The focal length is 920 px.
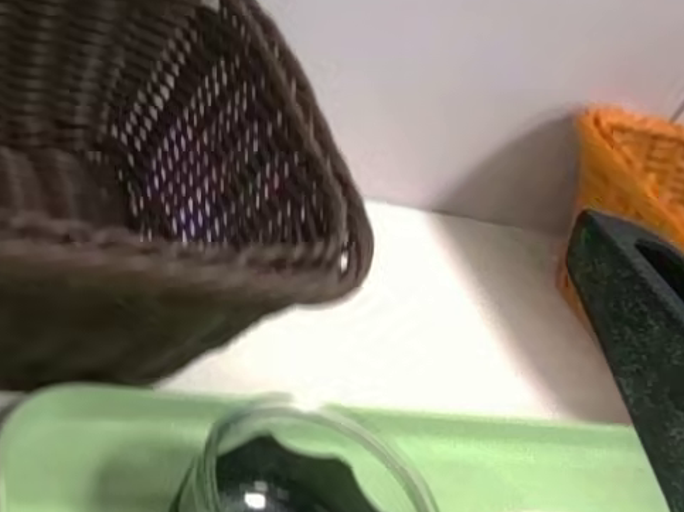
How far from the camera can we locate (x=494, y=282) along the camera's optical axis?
0.516 m

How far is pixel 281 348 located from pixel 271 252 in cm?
13.9

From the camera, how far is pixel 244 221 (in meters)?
0.332

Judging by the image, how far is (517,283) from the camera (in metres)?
0.524

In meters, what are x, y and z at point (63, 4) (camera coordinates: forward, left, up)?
(0.365, 0.115, 0.105)

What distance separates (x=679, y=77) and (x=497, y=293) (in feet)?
0.511

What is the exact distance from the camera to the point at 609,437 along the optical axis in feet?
1.425

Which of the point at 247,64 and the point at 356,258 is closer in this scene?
the point at 356,258

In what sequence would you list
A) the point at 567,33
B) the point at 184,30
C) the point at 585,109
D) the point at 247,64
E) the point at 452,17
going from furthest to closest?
the point at 585,109 → the point at 567,33 → the point at 452,17 → the point at 184,30 → the point at 247,64

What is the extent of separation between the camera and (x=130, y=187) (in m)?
0.396

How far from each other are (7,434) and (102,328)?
0.046m

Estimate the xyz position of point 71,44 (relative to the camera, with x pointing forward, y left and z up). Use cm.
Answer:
(37.8, 11.6, 9.1)

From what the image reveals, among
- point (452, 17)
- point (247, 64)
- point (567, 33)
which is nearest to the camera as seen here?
point (247, 64)

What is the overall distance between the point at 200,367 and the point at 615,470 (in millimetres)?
191

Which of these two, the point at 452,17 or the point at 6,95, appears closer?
the point at 6,95

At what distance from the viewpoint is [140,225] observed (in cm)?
38.0

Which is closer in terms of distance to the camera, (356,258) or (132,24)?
(356,258)

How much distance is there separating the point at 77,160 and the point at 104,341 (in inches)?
5.64

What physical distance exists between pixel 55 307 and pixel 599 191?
321 millimetres

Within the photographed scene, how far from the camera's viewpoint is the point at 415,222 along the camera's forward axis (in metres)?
0.529

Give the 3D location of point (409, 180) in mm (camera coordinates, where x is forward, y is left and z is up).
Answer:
(521, -34, 42)

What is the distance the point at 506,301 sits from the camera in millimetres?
505

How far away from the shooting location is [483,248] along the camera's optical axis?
0.540 meters
